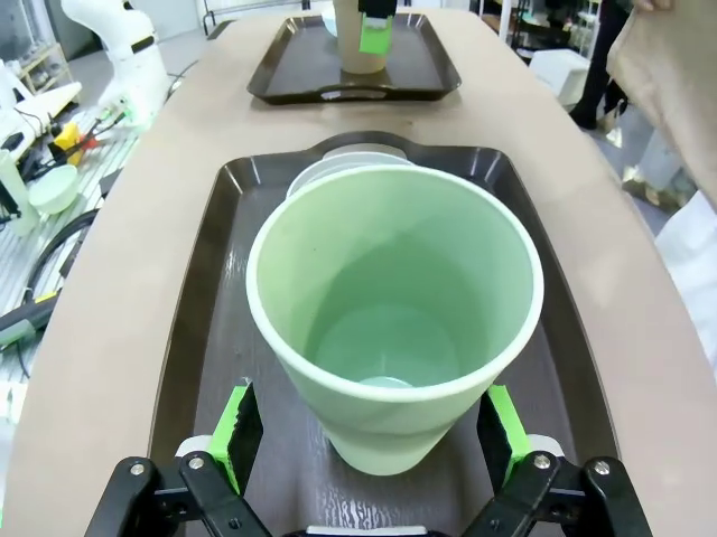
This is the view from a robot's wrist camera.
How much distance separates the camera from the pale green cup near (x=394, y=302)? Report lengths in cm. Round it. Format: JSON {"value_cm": 17}
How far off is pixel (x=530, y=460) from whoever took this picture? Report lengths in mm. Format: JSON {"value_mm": 91}
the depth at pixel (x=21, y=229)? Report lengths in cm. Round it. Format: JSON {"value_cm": 57}
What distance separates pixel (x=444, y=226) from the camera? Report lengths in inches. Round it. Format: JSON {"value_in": 5}
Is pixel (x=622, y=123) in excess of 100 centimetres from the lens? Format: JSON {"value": true}
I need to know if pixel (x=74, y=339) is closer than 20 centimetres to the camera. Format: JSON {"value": false}
